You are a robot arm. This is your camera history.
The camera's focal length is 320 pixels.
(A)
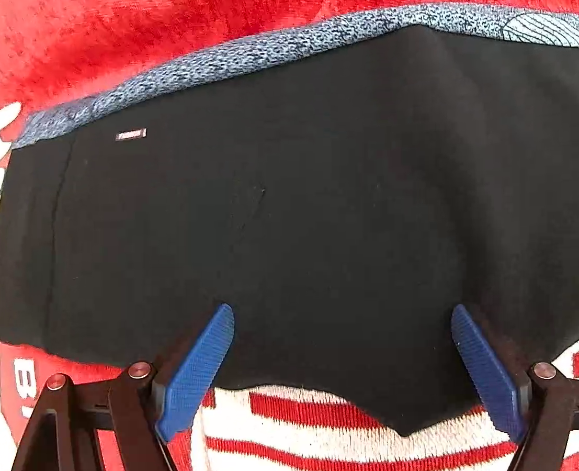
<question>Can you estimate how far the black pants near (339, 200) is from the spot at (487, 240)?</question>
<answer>~6.5 centimetres.</answer>
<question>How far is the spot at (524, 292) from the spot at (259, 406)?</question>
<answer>~12.2 centimetres.</answer>
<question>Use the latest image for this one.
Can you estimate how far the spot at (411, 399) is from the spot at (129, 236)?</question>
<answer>~15.9 centimetres.</answer>
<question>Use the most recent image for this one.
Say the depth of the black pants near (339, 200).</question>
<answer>~13.6 centimetres.</answer>
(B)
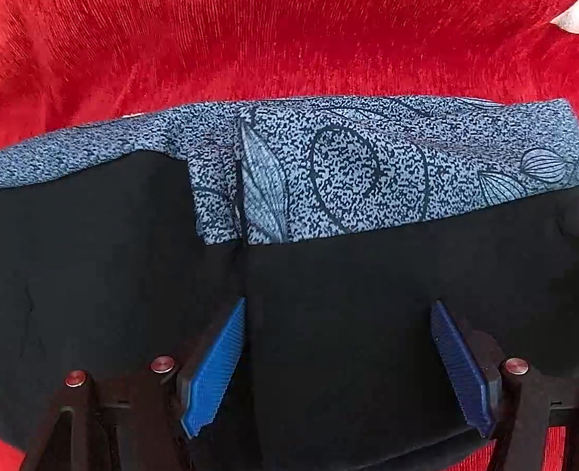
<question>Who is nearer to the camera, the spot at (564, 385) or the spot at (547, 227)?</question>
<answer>The spot at (564, 385).</answer>
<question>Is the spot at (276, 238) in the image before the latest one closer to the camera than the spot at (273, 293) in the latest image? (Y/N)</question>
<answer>N.</answer>
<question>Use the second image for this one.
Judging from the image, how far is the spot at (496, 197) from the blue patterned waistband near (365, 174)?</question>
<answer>~6.4 centimetres.</answer>
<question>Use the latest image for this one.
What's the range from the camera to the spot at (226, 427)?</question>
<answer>~10.1 centimetres.</answer>
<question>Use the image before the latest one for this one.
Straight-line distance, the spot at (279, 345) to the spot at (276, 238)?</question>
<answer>~4.6 centimetres.</answer>
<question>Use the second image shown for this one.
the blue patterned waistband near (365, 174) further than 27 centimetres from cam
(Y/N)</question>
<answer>N.</answer>
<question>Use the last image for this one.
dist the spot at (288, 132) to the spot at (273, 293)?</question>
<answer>~6.0 centimetres.</answer>
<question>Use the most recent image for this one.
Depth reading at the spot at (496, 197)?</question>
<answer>~12.2 centimetres.</answer>
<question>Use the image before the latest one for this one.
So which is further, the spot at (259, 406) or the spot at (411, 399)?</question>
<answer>The spot at (259, 406).</answer>
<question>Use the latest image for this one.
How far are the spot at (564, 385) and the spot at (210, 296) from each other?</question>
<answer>~12.3 centimetres.</answer>
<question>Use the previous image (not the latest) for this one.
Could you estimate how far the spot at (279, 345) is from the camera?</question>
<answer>~12.8 centimetres.</answer>
